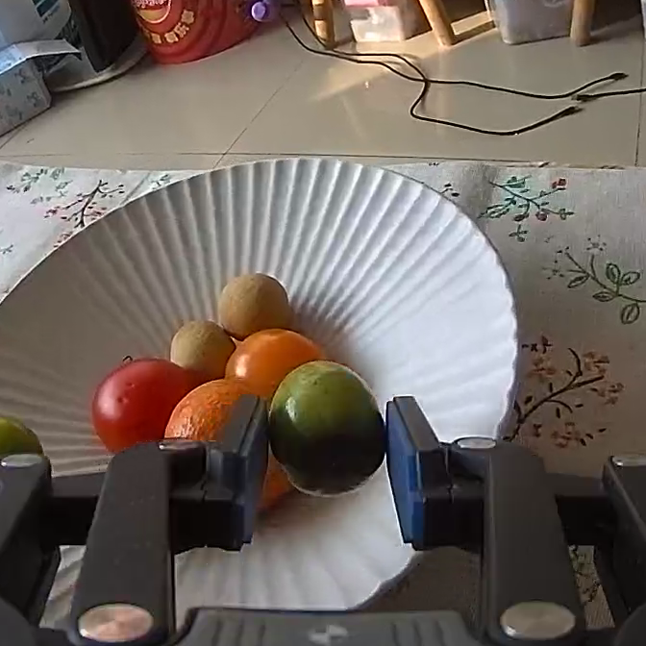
* **the green fruit at (328, 425) width across (cm):** 2.3
* **which farther the green fruit at (328, 425) vs the red tomato at (136, 399):** red tomato
* **distance the red tomato at (136, 399) to the small orange tomato at (263, 360) (cm):** 4.5
